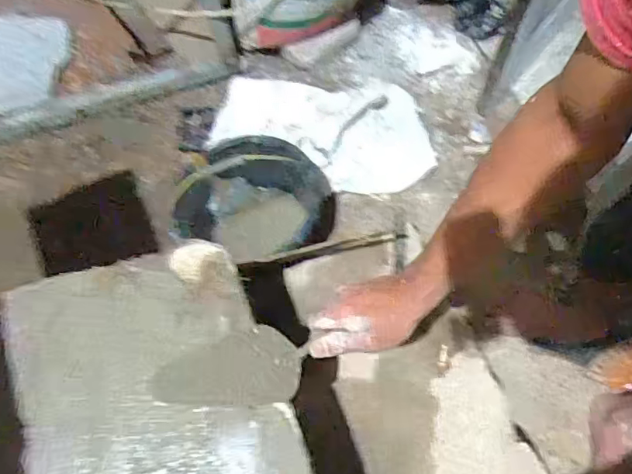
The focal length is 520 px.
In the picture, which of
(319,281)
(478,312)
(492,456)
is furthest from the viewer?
(478,312)

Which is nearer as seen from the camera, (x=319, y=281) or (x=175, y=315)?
(x=175, y=315)

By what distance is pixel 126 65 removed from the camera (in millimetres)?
1399

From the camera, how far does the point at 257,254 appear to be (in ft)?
3.898

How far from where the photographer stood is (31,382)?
59.3 cm

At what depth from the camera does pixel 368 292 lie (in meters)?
0.582

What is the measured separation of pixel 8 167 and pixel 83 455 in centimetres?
94.0

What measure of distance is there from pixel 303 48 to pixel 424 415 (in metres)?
0.941

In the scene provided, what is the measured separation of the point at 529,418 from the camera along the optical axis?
1006 millimetres

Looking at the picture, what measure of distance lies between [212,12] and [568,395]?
1.116 m

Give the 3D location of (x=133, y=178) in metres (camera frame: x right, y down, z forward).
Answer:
(-0.428, -0.143, 1.298)

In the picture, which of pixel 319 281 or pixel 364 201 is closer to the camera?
pixel 319 281

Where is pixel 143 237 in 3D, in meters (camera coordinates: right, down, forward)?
(-0.391, -0.003, 1.267)

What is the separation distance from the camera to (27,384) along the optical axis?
59.1cm

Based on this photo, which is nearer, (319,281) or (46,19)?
(319,281)

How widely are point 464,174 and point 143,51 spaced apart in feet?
2.910

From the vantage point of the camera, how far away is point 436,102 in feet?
4.291

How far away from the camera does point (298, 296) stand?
0.884 metres

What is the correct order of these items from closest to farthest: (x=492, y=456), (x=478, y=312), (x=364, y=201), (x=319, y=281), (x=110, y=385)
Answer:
(x=110, y=385)
(x=492, y=456)
(x=319, y=281)
(x=478, y=312)
(x=364, y=201)

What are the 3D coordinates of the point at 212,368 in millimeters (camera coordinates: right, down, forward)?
(-106, 136, 579)

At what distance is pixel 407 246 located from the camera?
890 mm

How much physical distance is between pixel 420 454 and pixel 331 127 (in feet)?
2.656

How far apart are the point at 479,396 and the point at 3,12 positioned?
1.253m
